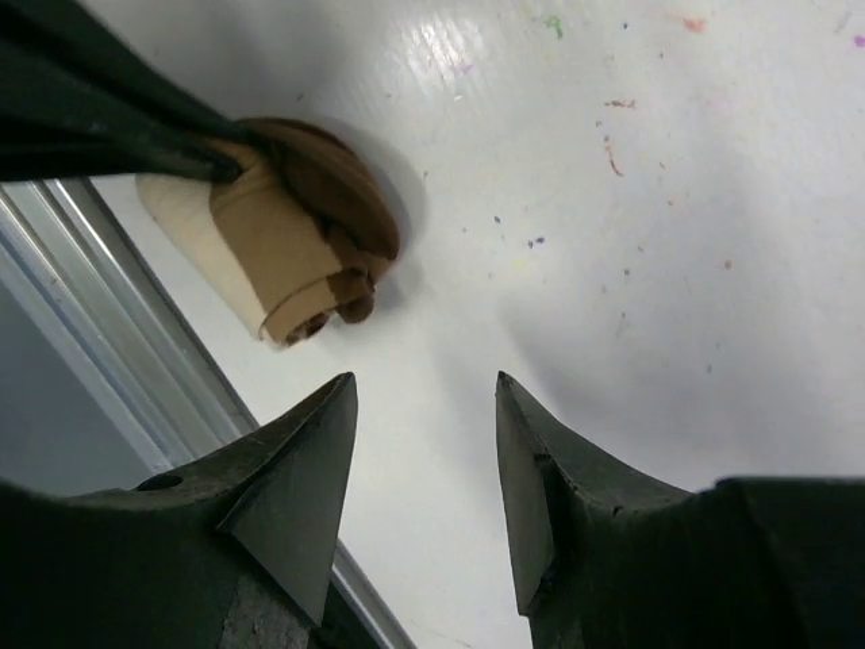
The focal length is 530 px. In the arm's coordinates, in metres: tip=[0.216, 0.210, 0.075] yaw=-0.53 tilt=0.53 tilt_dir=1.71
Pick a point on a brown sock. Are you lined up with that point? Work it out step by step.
Brown sock: pixel (295, 242)
Where the gripper would land: (491, 294)
Gap right in the picture ≈ -0.061 m
Gap up in the picture ≈ 0.026 m
Picture right, in the arm's axes = (cos(yaw), sin(yaw)) = (cos(-0.53), sin(-0.53)) = (0.863, -0.506)
Picture up, in the arm's axes = (-sin(yaw), cos(yaw)) = (0.506, 0.863)
Move = gap right * picture right + gap up * picture up = -0.061 * (0.863, -0.506) + 0.026 * (0.506, 0.863) = (-0.039, 0.053) m
Target = tip + move = (0.216, 0.210) + (-0.039, 0.053) = (0.177, 0.263) m
Distance to move = sqrt((-0.039)^2 + 0.053^2) = 0.066 m
Lined up (within 0.02 m)? 0.066 >= 0.02, so no
